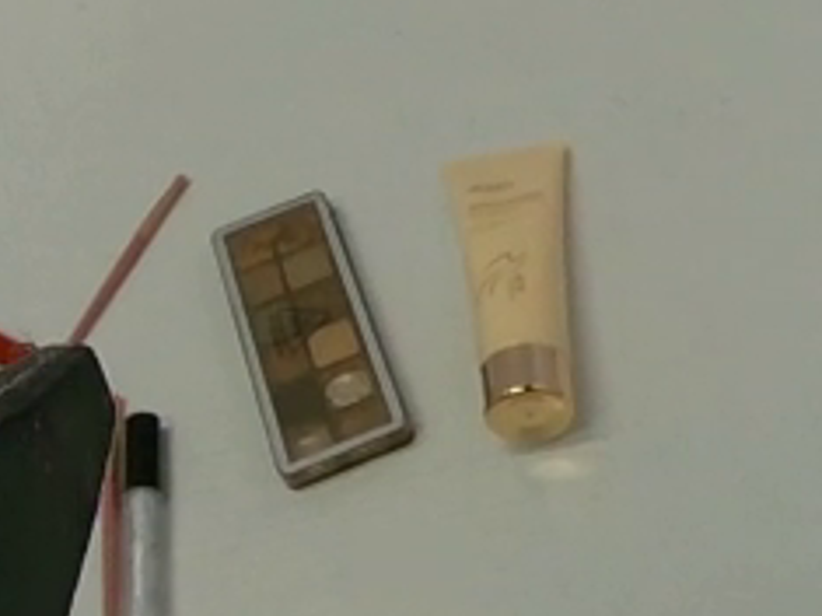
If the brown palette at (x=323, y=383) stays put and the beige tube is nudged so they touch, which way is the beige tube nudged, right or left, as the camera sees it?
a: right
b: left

b

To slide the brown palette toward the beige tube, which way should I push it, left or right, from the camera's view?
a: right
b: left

a

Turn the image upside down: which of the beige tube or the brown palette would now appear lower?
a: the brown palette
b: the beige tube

b

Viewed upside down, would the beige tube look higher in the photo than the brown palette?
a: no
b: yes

a

